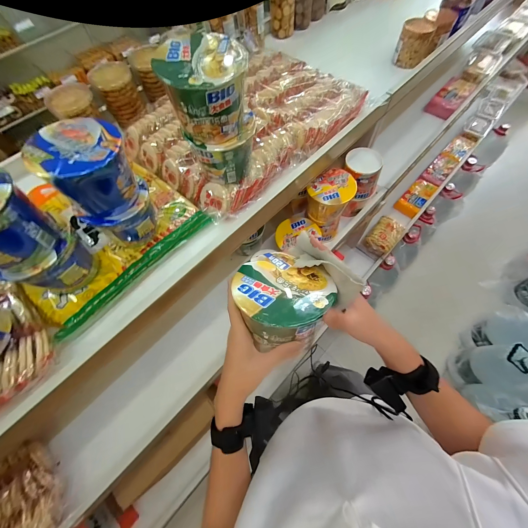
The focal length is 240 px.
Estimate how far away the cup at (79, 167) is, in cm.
39.5
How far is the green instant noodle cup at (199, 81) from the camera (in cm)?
41.6
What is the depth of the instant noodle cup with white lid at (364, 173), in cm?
79.1
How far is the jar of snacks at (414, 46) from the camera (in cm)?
78.5
